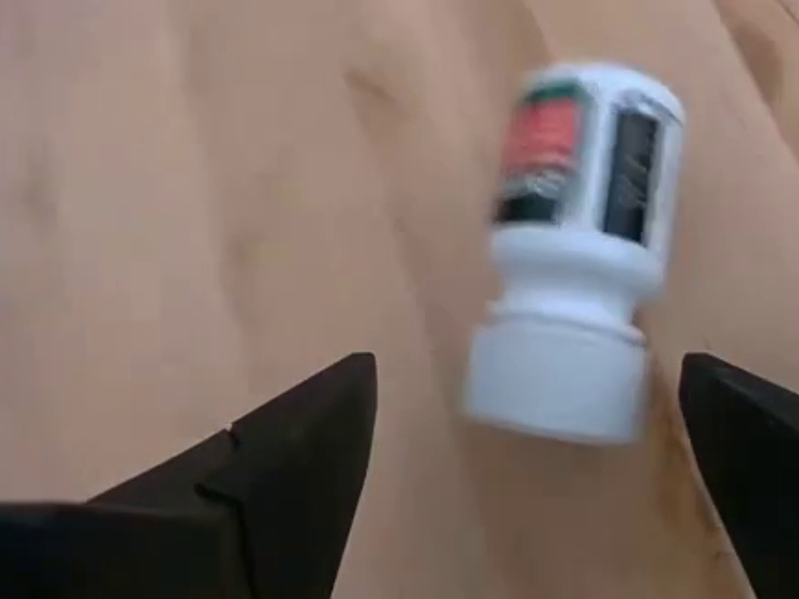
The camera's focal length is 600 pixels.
If you rotated this photo by 180 degrees, would the cap at (555, 369) be the lower of the two, compared with the small white bottle at (591, 150)?
A) no B) yes
A) no
If this photo were rotated 180 degrees, would the small white bottle at (591, 150) end up left of centre?
A) yes B) no
A) yes
What sign is the cap at (555, 369)'s horizontal offset from centre if rightward counts as positive, negative or positive?
A) positive B) negative
A) positive
